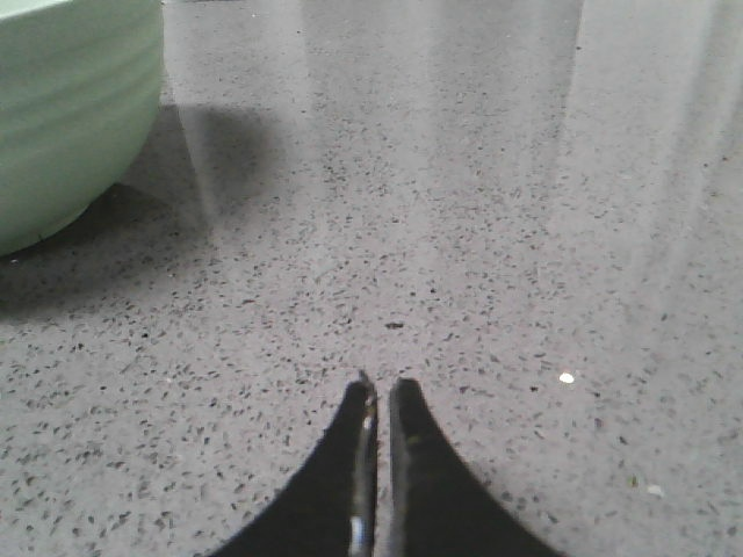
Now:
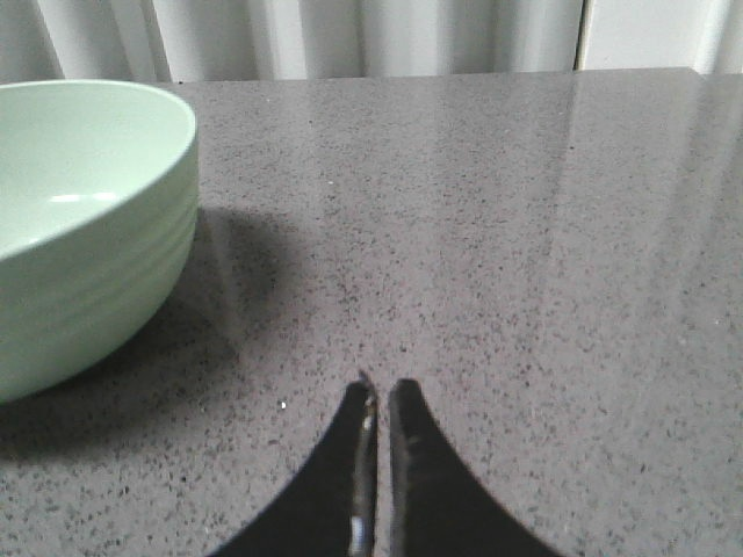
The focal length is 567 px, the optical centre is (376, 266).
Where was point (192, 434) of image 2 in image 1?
[157, 296]
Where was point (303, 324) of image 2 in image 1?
[285, 200]
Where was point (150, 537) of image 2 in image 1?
[103, 388]
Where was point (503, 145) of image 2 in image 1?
[504, 47]
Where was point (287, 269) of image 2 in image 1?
[268, 154]
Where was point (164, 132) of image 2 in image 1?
out of view
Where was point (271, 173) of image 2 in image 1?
[254, 74]
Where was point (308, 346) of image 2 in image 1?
[289, 219]
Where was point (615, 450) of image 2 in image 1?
[631, 303]
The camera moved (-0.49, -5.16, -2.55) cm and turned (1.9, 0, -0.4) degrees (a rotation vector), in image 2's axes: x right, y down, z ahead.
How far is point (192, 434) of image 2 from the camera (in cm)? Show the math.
Same point in image 1: (157, 296)
Lens distortion: small
Without the rotation = (157, 296) rotated by (-1.9, 0, 0.4) degrees = (156, 313)
Shift in y = 313 - 434 = -121 px
Pixels from centre = 313 - 266 = 47 px
Depth = (focal length * move down - pixels from centre * move ahead) / shift = (567 * (-5.16) - 47 * (-2.55)) / (-121) = (-2925.72 - (-119.85)) / (-121) = -2805.87 / (-121) = 23.2 cm
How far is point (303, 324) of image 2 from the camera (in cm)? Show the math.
Same point in image 1: (285, 200)
Lens distortion: small
Without the rotation = (285, 200) rotated by (-1.9, 0, 0.4) degrees = (286, 218)
Shift in y = 218 - 324 = -106 px
Pixels from centre = 218 - 266 = -48 px
Depth = (focal length * move down - pixels from centre * move ahead) / shift = (567 * (-5.16) - (-48) * (-2.55)) / (-106) = (-2925.72 - 122.4) / (-106) = -3048.12 / (-106) = 28.8 cm
